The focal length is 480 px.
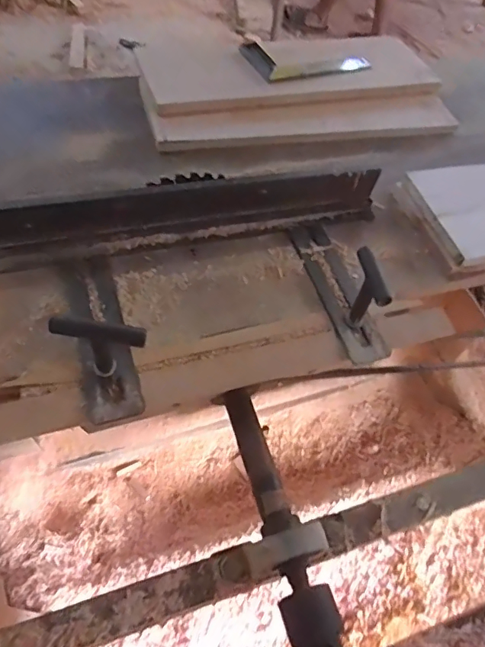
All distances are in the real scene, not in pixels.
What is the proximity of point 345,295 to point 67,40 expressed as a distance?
2254 mm

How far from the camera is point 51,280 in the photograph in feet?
2.163

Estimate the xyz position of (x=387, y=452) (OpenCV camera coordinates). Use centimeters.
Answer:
(40.7, 36.2, 134.7)

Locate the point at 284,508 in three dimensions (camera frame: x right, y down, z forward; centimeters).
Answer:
(5.1, 22.7, 59.0)

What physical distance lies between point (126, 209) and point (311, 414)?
0.939 m

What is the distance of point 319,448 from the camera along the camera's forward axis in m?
1.369

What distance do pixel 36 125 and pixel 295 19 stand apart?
6.779 feet

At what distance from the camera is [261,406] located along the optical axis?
134.5cm

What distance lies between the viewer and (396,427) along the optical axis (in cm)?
139.0

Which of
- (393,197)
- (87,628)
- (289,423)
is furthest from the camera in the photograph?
(289,423)

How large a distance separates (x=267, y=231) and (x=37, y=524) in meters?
0.894

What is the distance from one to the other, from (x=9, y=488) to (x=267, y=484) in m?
0.825

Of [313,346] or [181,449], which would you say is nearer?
[313,346]

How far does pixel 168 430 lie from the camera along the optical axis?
1.280m

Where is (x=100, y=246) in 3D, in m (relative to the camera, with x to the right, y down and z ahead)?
(-0.202, -0.110, 0.685)

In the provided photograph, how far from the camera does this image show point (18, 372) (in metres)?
0.580

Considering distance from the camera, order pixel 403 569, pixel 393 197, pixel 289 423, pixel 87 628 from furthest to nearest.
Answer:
1. pixel 289 423
2. pixel 403 569
3. pixel 393 197
4. pixel 87 628

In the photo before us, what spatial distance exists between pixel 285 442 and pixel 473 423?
501 mm

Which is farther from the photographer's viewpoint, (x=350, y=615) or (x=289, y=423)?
(x=289, y=423)

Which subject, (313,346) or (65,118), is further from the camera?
(65,118)

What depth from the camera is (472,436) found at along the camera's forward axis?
1.234 m

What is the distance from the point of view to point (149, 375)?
23.58 inches

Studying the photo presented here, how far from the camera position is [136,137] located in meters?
0.828
